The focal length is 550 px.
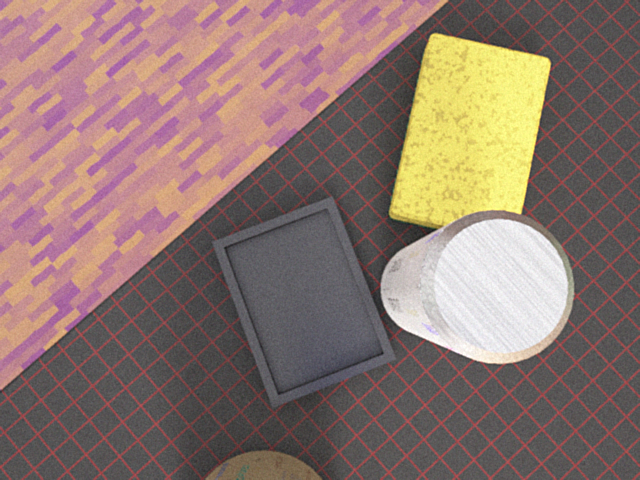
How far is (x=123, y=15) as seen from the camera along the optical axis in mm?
1197

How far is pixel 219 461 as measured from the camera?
309 mm

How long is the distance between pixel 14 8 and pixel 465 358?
51.13 inches

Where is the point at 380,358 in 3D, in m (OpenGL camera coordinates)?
(0.034, -0.066, -0.303)

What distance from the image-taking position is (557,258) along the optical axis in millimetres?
185

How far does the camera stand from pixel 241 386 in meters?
0.313

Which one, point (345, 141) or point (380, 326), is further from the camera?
point (345, 141)

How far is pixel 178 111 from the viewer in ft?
3.857

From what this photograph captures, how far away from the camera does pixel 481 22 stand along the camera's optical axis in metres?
0.334

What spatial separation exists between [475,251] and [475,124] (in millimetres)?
139

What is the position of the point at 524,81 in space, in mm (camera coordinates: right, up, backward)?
(114, 88, -305)

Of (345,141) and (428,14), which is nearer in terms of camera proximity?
(345,141)

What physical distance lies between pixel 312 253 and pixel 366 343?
0.197ft

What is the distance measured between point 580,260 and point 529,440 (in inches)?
4.23

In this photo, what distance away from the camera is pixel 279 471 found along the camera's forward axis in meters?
0.273

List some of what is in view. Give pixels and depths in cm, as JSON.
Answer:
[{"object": "can", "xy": [482, 287], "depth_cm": 18.4}, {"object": "tray", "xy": [303, 301], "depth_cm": 31.4}]

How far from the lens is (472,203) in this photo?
0.978ft

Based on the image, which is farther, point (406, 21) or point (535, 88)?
point (406, 21)
